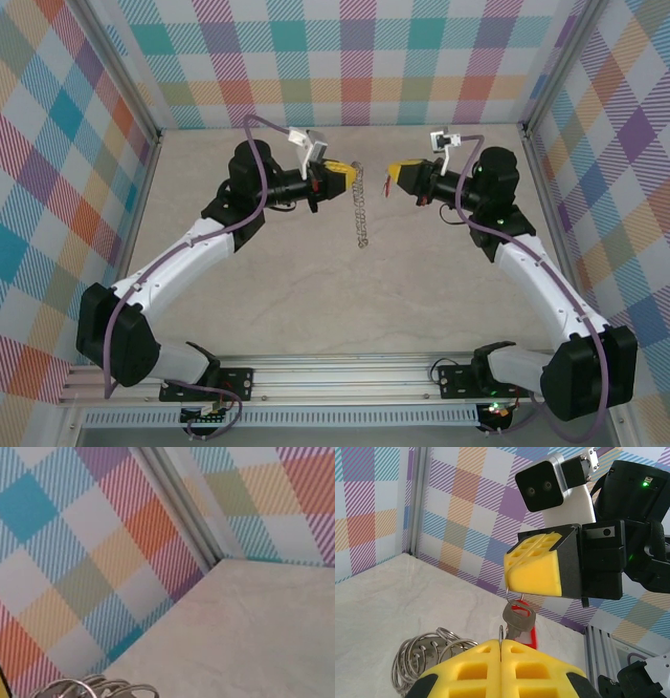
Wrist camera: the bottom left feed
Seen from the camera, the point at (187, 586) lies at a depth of ninety-seven centimetres.
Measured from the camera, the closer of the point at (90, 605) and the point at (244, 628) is the point at (244, 628).
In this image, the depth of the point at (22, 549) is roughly seventy-seven centimetres.
